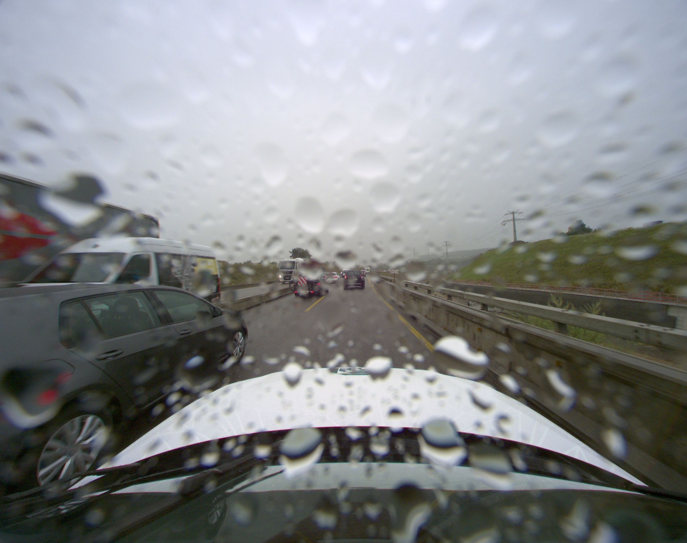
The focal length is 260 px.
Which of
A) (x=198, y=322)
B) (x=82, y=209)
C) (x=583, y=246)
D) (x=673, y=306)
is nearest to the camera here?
(x=198, y=322)

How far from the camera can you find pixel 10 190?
6.29 meters

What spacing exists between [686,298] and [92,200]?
5259 cm

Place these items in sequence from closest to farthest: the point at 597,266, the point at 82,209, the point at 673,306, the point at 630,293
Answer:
the point at 82,209 < the point at 673,306 < the point at 630,293 < the point at 597,266

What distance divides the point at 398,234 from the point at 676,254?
52.7m

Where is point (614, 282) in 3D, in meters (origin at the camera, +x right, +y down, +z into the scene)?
(45.32, 2.09, 43.70)

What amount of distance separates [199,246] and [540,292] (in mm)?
67676

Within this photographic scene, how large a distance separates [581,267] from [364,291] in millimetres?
62589

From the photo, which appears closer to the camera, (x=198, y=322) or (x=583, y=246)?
(x=198, y=322)

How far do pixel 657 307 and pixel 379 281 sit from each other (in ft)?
135

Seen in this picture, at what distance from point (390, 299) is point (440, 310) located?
36.4 ft

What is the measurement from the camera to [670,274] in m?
37.0

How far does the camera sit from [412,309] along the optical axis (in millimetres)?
8578

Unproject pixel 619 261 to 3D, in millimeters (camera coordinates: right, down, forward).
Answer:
(50563, -1555, 47880)

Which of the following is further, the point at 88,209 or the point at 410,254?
the point at 410,254

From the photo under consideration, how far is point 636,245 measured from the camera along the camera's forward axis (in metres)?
49.1

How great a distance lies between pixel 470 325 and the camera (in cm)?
445

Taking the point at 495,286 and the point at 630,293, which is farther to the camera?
the point at 495,286

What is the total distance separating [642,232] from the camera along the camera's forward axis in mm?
55389

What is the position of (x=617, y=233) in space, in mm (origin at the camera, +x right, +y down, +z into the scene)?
(65655, -8698, 62786)

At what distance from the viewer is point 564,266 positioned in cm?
6161

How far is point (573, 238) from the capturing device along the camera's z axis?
79417mm

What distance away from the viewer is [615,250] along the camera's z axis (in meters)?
52.5
